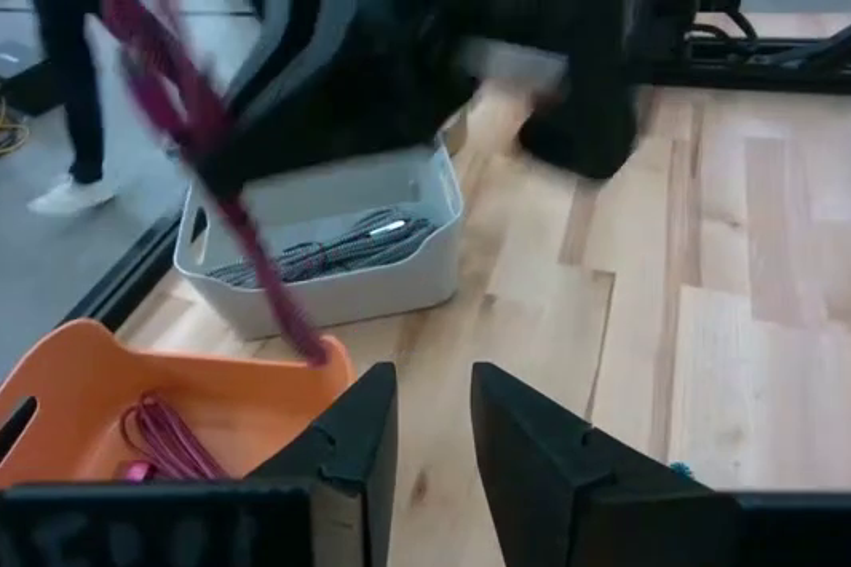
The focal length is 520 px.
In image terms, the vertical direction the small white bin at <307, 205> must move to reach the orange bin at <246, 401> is down.
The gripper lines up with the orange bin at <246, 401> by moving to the left.
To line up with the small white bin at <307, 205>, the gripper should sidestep left.
